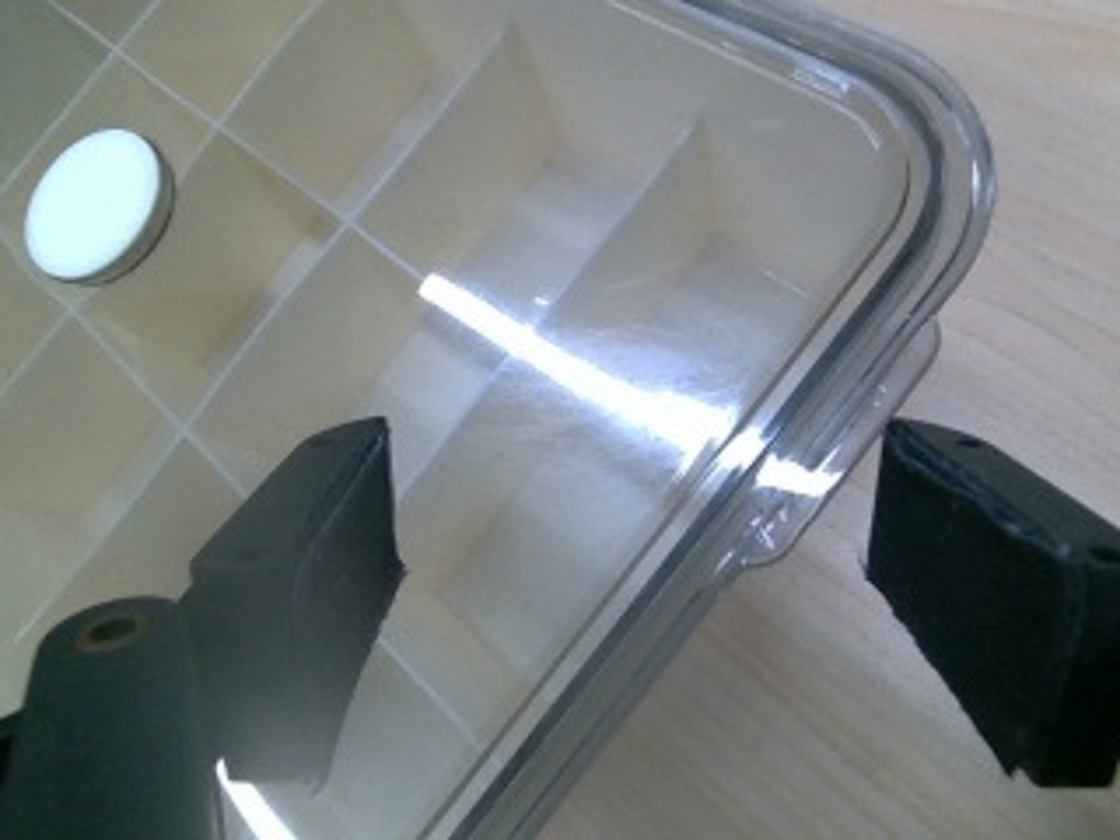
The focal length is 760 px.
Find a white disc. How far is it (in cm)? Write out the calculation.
Position in the image: (92, 204)
Edges: (63, 280), (137, 133)
Apparent span = √((137 - 63)² + (280 - 133)²) = 165 px
Actual span ≈ 3.5 cm
Distance = focal length · actual span / apparent span = 760 · 3.5 / 165 = 16.1 cm
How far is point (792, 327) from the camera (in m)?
0.19
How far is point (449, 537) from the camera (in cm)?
19.1
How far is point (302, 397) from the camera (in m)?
0.20
